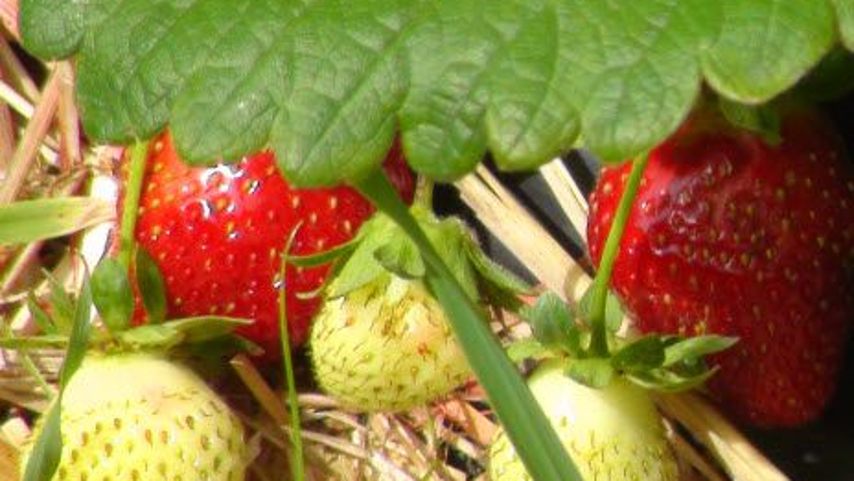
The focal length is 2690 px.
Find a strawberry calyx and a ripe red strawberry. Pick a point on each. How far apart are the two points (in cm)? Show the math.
Strawberry calyx: at (122, 316), depth ≈ 30.7 cm
Ripe red strawberry: at (746, 255), depth ≈ 31.0 cm
Difference across the image ≈ 7.2 cm
Depth difference = 31.0 - 30.7 = 0.3 cm
Straight-line distance = √(difference across the image² + depth difference²) = √(7.2² + 0.3²) = 7.2 cm
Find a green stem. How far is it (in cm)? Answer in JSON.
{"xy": [293, 404], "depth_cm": 29.8}
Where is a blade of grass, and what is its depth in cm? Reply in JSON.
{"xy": [46, 445], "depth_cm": 28.1}
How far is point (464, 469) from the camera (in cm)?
33.0
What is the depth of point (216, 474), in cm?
31.2
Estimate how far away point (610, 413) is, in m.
0.30
